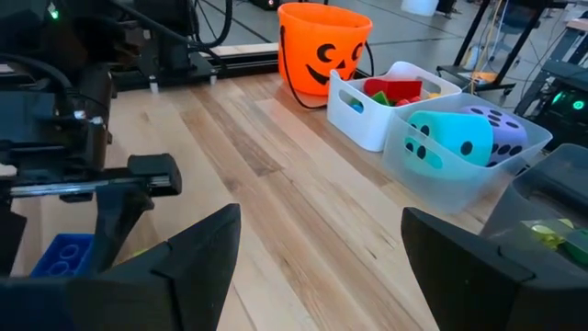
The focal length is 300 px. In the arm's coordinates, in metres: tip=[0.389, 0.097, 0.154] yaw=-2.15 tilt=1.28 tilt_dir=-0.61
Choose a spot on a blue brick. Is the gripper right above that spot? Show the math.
Blue brick: at (60, 263)
Spot straight below the gripper: below the picture
Error right in the picture: about -0.185 m
Error up in the picture: about 0.063 m
Picture right, in the arm's axes = (cos(yaw), sin(yaw)) = (cos(-2.15), sin(-2.15)) = (-0.547, -0.837)
Picture up, in the arm's axes = (-sin(yaw), cos(yaw)) = (0.837, -0.547)
Move = error right * picture right + error up * picture up = -0.185 * (-0.547, -0.837) + 0.063 * (0.837, -0.547) = (0.154, 0.120) m
Target = tip + move = (0.389, 0.097) + (0.154, 0.120) = (0.543, 0.217) m
Length of the move = sqrt(0.154^2 + 0.120^2) = 0.195 m
Lined up (within 0.02 m)? 0.195 >= 0.02, so no
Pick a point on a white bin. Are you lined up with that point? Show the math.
White bin: at (364, 127)
Spot straight below the gripper: below the picture
Error right in the picture: about 0.104 m
Error up in the picture: about 0.311 m
Picture right, in the arm's axes = (cos(yaw), sin(yaw)) = (cos(-2.15), sin(-2.15)) = (-0.547, -0.837)
Picture up, in the arm's axes = (-sin(yaw), cos(yaw)) = (0.837, -0.547)
Move = error right * picture right + error up * picture up = 0.104 * (-0.547, -0.837) + 0.311 * (0.837, -0.547) = (0.203, -0.257) m
Target = tip + move = (0.389, 0.097) + (0.203, -0.257) = (0.592, -0.160) m
Length of the move = sqrt(0.203^2 + (-0.257)^2) = 0.328 m
Lined up (within 0.02 m)? 0.328 >= 0.02, so no
